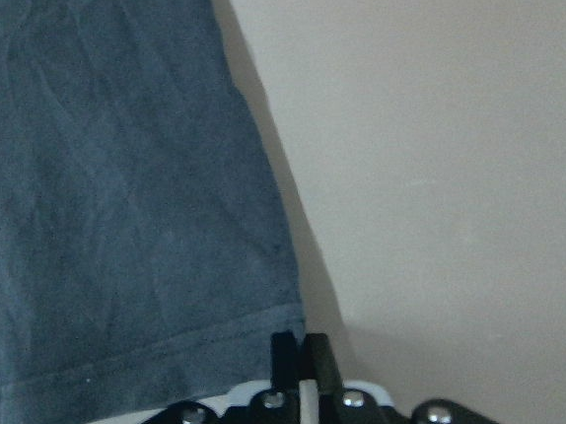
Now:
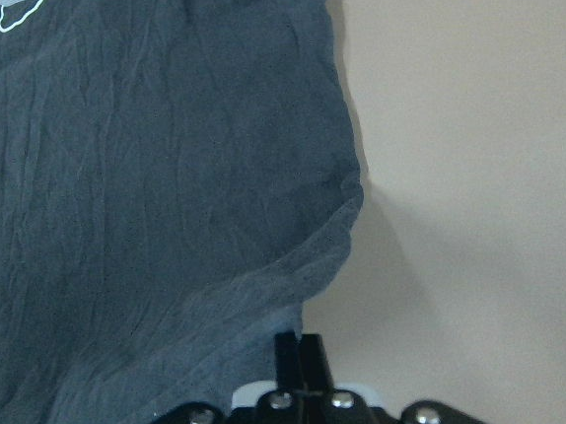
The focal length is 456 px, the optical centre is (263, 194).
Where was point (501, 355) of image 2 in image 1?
[380, 119]
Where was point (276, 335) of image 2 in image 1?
on the gripper
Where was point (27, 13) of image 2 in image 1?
out of view
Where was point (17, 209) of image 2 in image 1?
out of view
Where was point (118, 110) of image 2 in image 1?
out of view
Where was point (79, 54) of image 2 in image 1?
out of view
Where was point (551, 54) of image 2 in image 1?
out of view
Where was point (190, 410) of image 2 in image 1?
on the gripper
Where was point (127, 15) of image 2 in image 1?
out of view
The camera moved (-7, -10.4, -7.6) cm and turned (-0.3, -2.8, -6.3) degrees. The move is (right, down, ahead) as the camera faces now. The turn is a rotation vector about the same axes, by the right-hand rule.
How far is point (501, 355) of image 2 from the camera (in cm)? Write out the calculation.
Match in image 1: (380, 119)
Lens distortion: small
With the camera's turn undone = (380, 119) rotated by (0.3, 2.8, 6.3) degrees = (412, 130)
Shift in y = 130 − 355 = -225 px
Pixels from centre = 130 − 194 = -64 px
Depth = (focal length × move down − pixels from centre × move ahead) ÷ shift = (456 × (-10.4) − (-64) × (-7.6)) ÷ (-225) = (-4742.4 − 486.4) ÷ (-225) = -5228.8 ÷ (-225) = 23.2 cm
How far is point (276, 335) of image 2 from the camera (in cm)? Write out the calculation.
Match in image 1: it moves with the camera, so can't triangulate
Depth ≈ 15.3 cm
